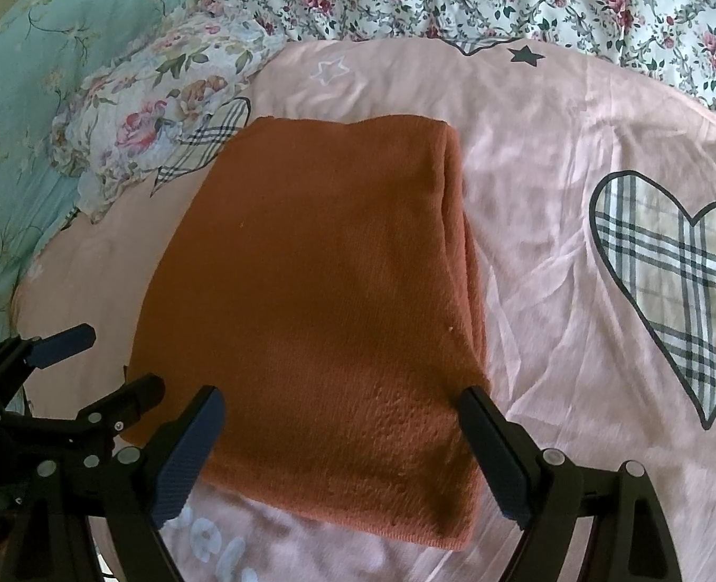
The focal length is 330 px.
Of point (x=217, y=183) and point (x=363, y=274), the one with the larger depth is point (x=217, y=183).
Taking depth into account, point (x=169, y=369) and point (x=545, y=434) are 0.230 m apart.
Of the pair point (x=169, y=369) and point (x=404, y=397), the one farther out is point (x=169, y=369).
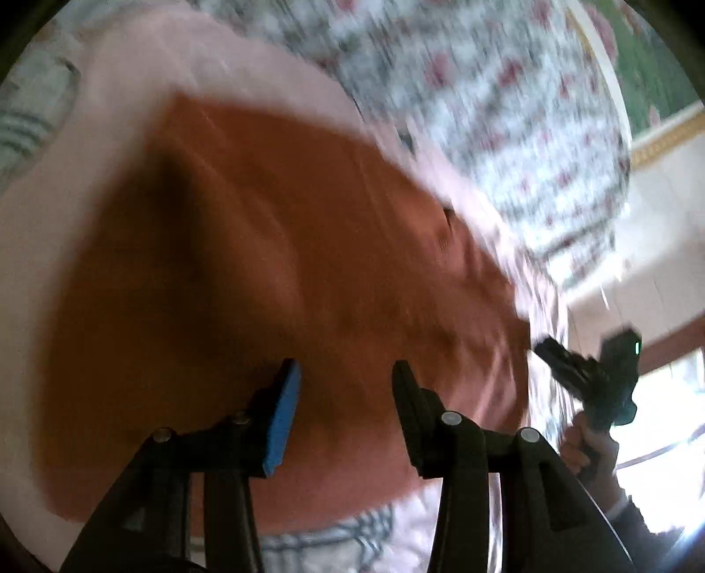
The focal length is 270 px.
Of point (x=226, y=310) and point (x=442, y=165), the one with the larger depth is point (x=442, y=165).
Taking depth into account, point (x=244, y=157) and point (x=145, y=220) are 0.081 m apart.
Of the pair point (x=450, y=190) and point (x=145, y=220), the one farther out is point (x=450, y=190).
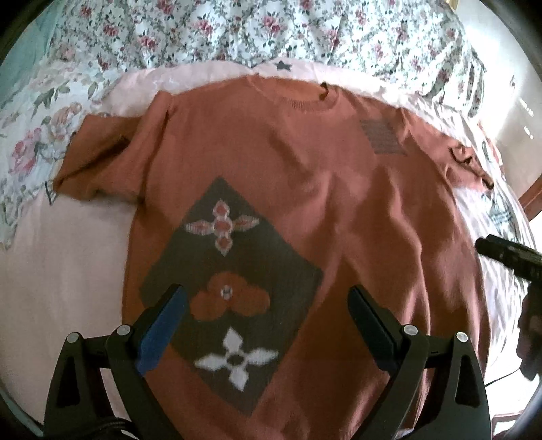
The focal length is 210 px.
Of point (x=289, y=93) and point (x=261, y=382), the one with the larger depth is point (x=289, y=93).
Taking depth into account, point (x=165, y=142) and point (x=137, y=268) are 0.167 m apart.
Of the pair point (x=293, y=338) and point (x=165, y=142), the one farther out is point (x=165, y=142).
